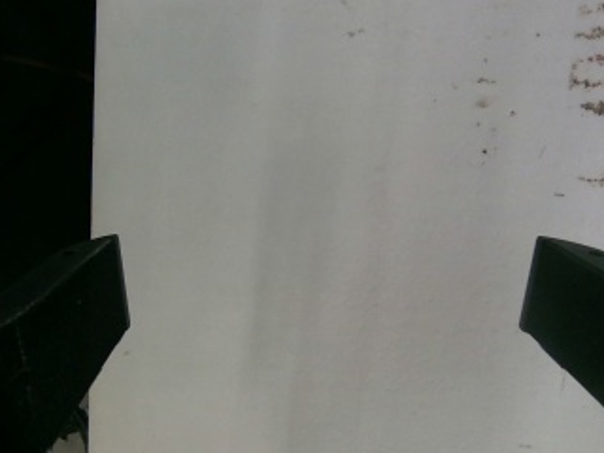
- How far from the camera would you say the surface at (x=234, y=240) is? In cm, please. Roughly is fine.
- Approx. 20 cm.
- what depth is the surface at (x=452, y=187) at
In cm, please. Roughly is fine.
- Approx. 20 cm.
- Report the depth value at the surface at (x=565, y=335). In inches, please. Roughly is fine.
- Approx. 3 in.
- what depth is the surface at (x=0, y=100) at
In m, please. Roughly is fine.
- Approx. 0.26 m.
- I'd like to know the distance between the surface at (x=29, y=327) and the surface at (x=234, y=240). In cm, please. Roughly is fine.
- Approx. 14 cm.
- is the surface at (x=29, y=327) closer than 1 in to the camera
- No.
